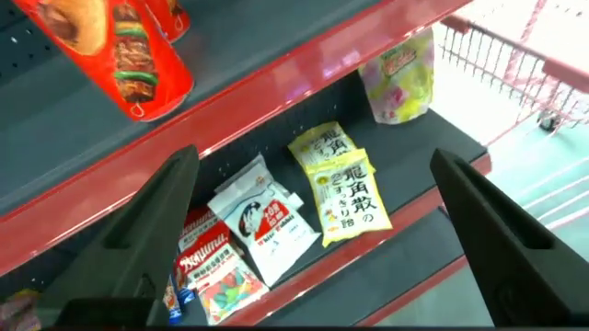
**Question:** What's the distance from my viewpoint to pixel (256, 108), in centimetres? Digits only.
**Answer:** 26.0

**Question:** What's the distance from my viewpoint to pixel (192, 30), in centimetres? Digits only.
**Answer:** 33.4

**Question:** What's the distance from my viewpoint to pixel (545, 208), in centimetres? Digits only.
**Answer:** 96.0

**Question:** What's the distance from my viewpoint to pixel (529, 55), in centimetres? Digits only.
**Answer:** 49.9

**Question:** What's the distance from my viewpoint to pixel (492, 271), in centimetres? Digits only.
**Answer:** 8.7

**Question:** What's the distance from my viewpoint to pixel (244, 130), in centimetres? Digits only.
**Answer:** 26.5

